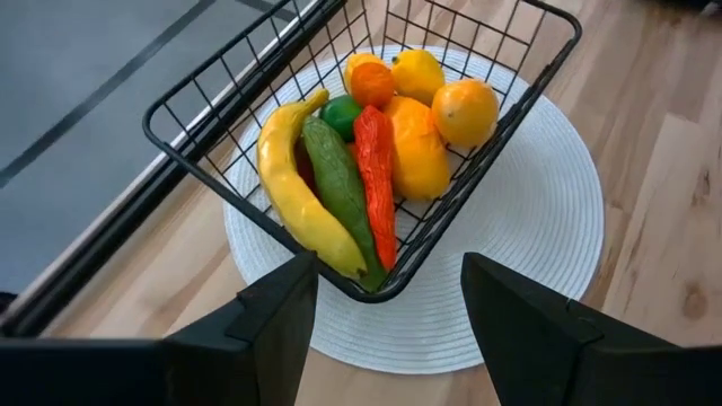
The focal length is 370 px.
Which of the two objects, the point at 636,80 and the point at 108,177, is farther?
the point at 108,177

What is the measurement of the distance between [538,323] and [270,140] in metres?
0.30

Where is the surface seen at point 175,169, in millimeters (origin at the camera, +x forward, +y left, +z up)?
(377, 195, 38)

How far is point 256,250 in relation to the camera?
13.51 inches

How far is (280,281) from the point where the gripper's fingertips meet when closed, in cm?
4.0

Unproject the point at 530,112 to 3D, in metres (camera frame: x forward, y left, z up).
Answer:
(0.405, -0.186, 0.105)

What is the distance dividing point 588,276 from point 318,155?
0.26 m

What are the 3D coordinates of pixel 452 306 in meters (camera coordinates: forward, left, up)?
(0.315, -0.077, -0.086)

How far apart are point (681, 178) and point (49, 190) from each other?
1.80 meters

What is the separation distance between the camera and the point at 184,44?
167.1 cm

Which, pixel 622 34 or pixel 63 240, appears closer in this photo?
pixel 622 34

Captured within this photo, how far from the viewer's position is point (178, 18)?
1753mm

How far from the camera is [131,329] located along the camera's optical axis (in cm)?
31.6

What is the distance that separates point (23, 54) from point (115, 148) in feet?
2.61

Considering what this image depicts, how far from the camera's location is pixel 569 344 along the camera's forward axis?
0.06 metres

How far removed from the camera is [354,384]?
0.958 ft

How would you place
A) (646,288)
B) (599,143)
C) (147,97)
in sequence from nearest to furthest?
(646,288), (599,143), (147,97)

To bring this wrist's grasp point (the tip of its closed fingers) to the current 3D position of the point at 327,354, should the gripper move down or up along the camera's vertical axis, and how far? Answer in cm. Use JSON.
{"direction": "down", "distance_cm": 10.4}

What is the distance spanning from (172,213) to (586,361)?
0.38 meters

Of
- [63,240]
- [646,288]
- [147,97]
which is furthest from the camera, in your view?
[147,97]

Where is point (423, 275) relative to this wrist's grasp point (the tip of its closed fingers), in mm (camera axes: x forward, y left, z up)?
(218, -44, -43)

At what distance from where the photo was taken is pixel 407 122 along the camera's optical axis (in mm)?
336

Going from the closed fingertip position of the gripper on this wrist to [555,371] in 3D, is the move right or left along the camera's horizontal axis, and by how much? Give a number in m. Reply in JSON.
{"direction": "right", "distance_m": 0.024}

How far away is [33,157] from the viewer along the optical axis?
1.42 m

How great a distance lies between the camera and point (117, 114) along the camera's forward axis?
150.3 centimetres

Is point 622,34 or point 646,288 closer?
point 646,288
